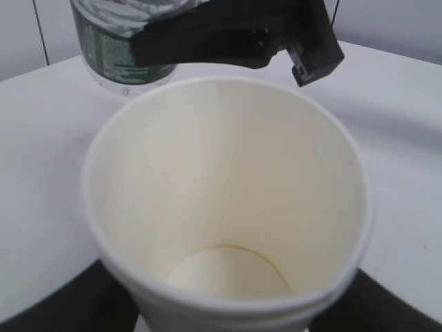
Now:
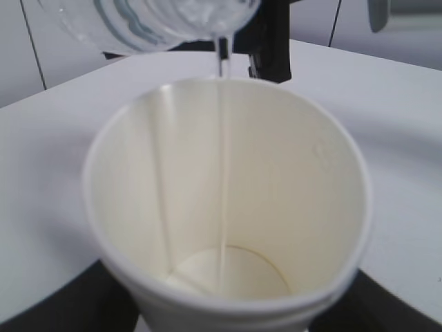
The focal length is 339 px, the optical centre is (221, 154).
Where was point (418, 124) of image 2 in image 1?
[420, 117]
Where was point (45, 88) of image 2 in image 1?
[47, 64]
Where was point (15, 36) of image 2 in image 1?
[20, 8]
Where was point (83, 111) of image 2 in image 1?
[85, 88]
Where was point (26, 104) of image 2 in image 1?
[28, 78]
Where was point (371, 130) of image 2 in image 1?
[374, 119]
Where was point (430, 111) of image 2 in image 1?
[433, 104]
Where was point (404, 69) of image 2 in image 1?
[408, 64]
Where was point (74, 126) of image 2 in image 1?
[77, 102]
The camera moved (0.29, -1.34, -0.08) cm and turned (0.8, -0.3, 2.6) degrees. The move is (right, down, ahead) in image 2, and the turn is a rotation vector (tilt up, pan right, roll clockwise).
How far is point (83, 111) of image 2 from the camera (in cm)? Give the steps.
Same point in image 1: (85, 88)
Lens distortion: small
Corrected for the turn = (85, 88) rotated by (-0.8, 0.3, -2.6) degrees = (85, 99)
Shift in y = 99 − 111 = -12 px
Pixels from centre = 99 − 154 = -55 px
Depth = (focal length × move down − pixels from centre × move ahead) / shift = (339 × (-1.34) − (-55) × (-0.08)) / (-12) = (-454.26 − 4.4) / (-12) = -458.66 / (-12) = 38.2 cm
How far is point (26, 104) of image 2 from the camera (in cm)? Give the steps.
Same point in image 1: (28, 78)
Lens distortion: small
Corrected for the turn = (28, 78) rotated by (-0.8, 0.3, -2.6) degrees = (28, 92)
Shift in y = 92 − 104 = -12 px
Pixels from centre = 92 − 154 = -62 px
Depth = (focal length × move down − pixels from centre × move ahead) / shift = (339 × (-1.34) − (-62) × (-0.08)) / (-12) = (-454.26 − 4.96) / (-12) = -459.22 / (-12) = 38.3 cm
